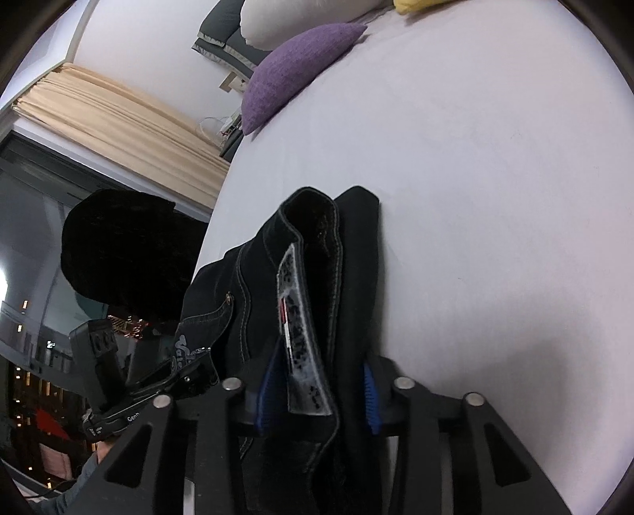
Estimate the distance between the camera and the point at (433, 144).
=> 13.4 cm.
Please report the distance between the lens and the grey label.
=> 10.7 cm.
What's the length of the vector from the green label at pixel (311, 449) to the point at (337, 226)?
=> Not in this picture.
